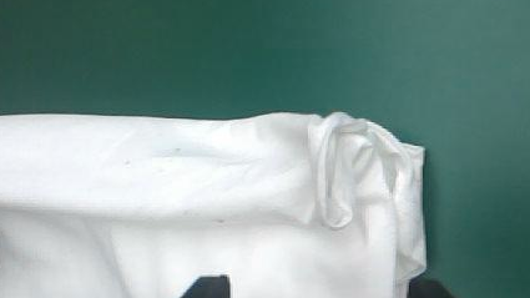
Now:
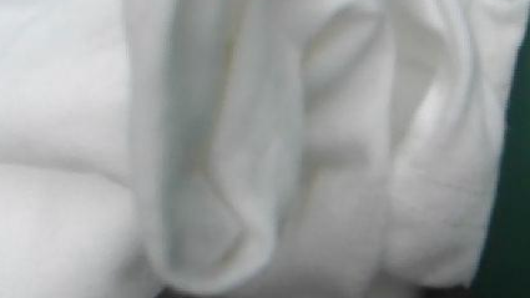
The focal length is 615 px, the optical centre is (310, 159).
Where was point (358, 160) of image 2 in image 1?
[369, 215]
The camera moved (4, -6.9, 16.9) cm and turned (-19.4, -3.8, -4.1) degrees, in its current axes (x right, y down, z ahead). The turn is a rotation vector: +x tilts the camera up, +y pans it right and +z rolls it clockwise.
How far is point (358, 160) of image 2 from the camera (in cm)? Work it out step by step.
In image 1: (369, 215)
Lens distortion: small
Without the rotation = (369, 215) rotated by (19.4, 3.8, 4.1) degrees = (416, 9)
Disparity in y = 9 - 160 = -151 px
Pixels from centre = 9 - 159 = -150 px
Depth = (focal length · move down - pixels from centre · move ahead) / disparity = (615 · (-6.9) - (-150) · 16.9) / (-151) = (-4243.5 - (-2535)) / (-151) = -1708.5 / (-151) = 11.3 cm
